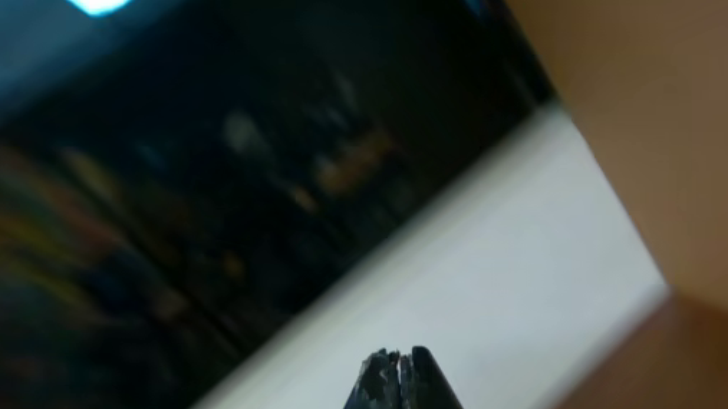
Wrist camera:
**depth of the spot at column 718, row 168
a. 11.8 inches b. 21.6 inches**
b

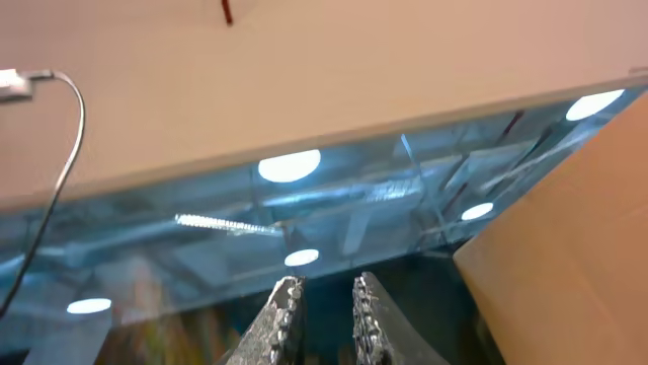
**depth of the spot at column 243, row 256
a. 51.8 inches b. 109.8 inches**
b

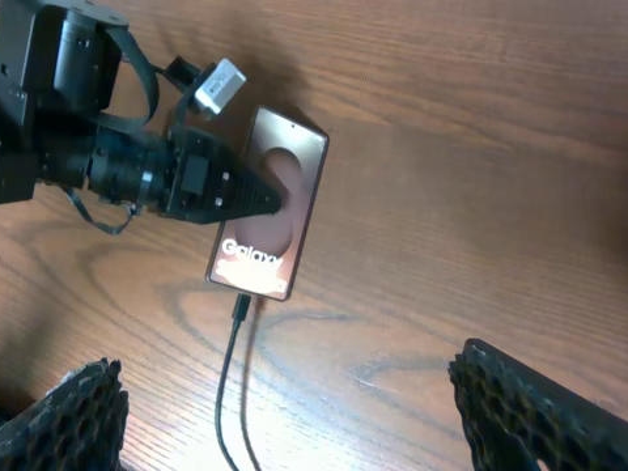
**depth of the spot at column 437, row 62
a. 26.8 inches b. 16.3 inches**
b

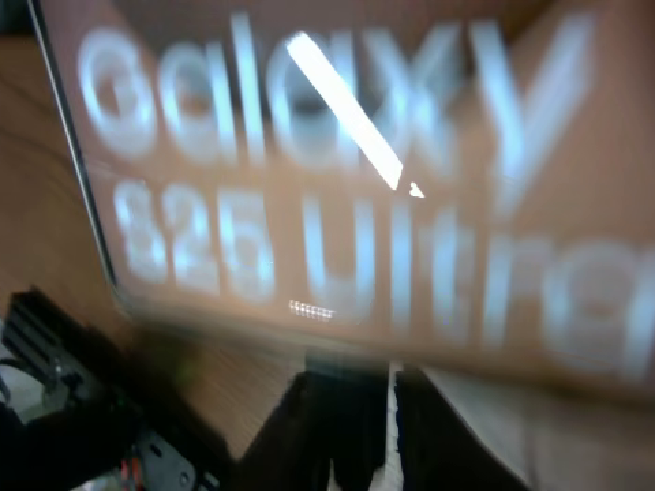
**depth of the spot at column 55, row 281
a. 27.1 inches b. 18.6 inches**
b

